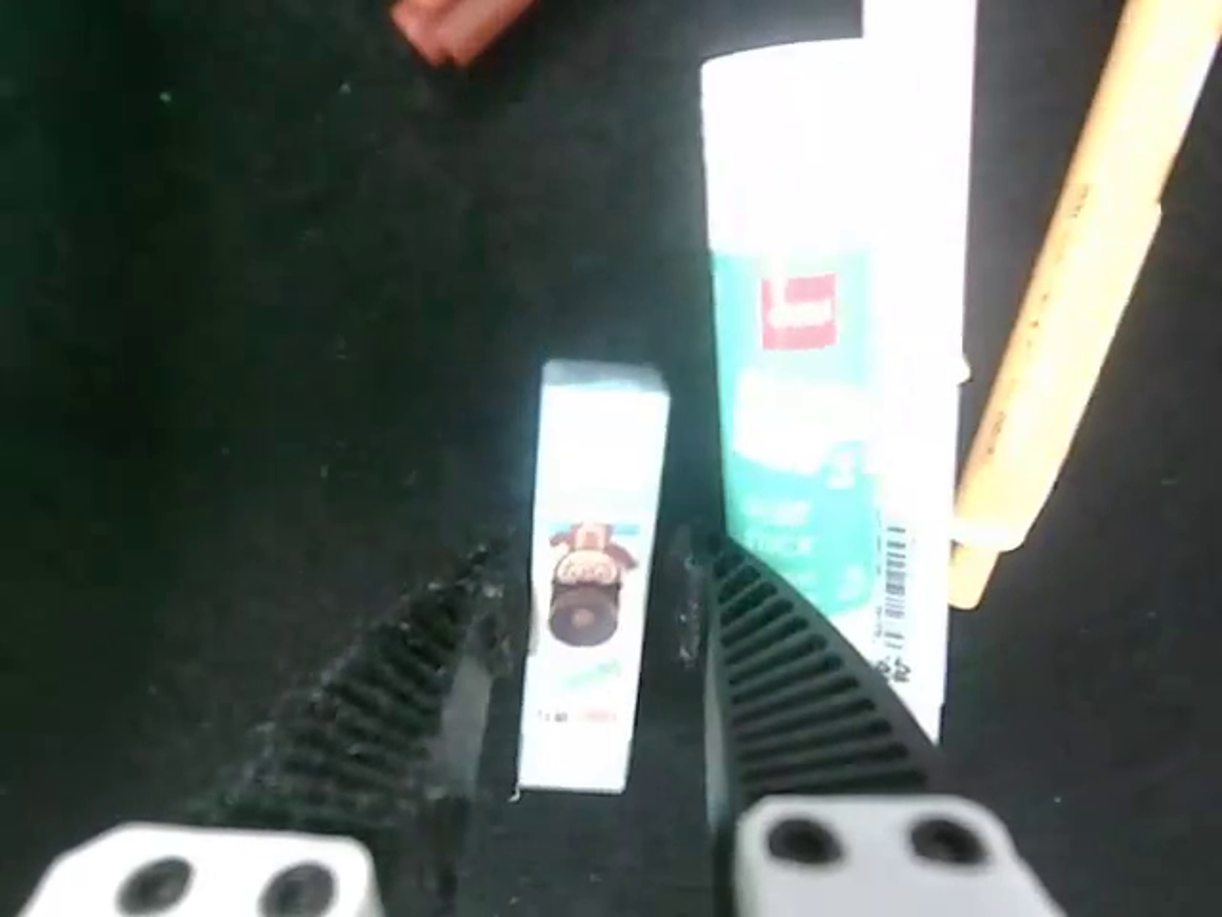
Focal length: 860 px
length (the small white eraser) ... 6 cm.
